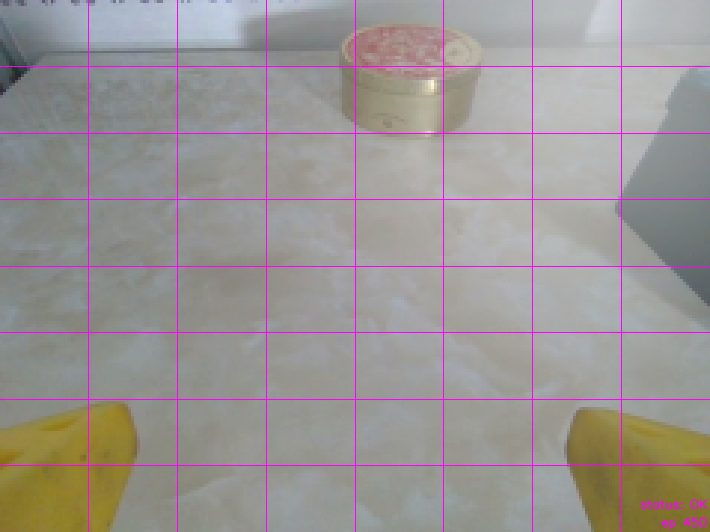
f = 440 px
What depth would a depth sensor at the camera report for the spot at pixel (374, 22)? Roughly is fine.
Depth: 40 centimeters.
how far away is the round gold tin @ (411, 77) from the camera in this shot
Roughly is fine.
It's 27 centimeters away.
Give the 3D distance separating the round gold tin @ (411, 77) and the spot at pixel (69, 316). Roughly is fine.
Looks like 23 centimeters.
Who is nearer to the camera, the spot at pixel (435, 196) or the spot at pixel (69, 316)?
That's the spot at pixel (69, 316).
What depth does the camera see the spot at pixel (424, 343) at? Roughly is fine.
Estimated at 19 centimeters.
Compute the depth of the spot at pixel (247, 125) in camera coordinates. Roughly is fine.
It's roughly 31 centimeters from the lens.
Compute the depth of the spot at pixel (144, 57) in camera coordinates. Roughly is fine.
Roughly 39 centimeters from the viewpoint.
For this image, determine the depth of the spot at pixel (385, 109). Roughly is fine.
28 centimeters.
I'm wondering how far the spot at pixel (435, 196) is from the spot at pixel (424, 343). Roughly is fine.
About 10 centimeters.
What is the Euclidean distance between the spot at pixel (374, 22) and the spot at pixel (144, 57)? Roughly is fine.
Around 21 centimeters.
